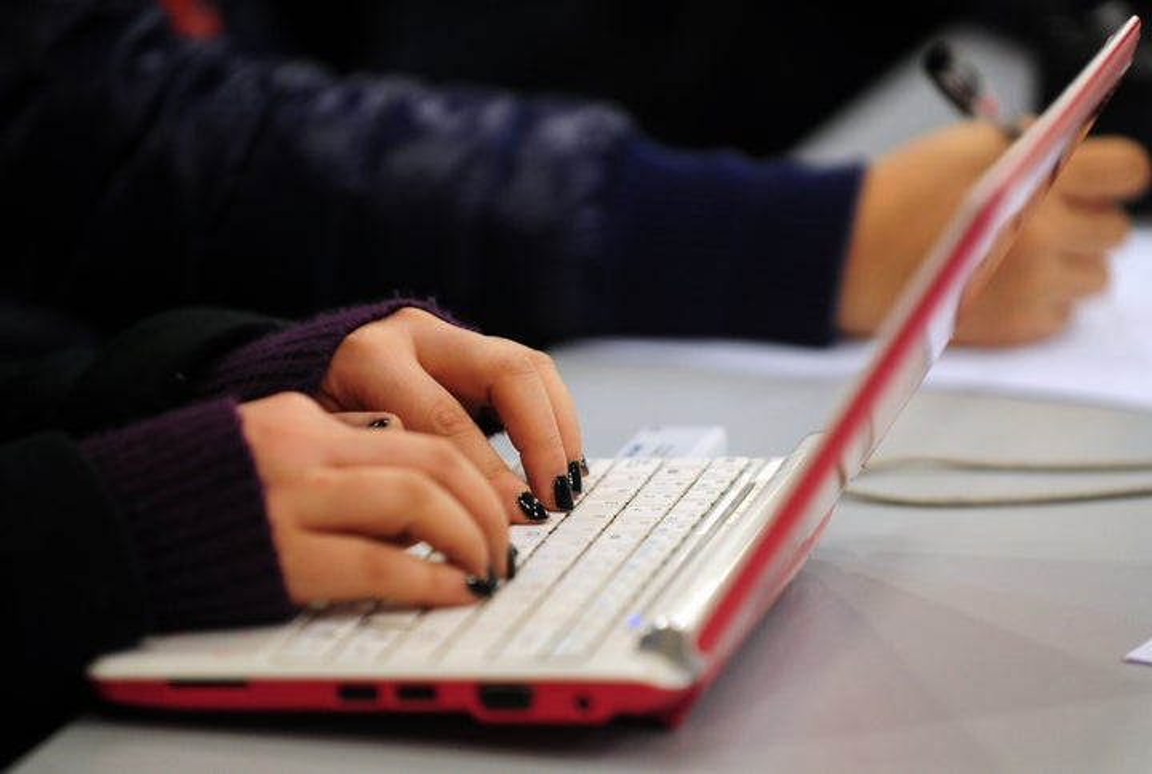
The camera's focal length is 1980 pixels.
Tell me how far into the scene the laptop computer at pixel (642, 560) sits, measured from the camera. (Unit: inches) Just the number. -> 21.7
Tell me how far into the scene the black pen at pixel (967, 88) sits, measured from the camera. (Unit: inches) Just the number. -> 36.0
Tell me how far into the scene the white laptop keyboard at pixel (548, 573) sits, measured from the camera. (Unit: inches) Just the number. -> 21.7
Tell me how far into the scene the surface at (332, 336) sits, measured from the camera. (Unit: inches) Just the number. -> 25.2
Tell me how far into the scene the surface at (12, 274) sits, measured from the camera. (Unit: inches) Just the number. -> 36.3
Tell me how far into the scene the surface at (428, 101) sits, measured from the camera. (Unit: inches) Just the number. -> 37.3
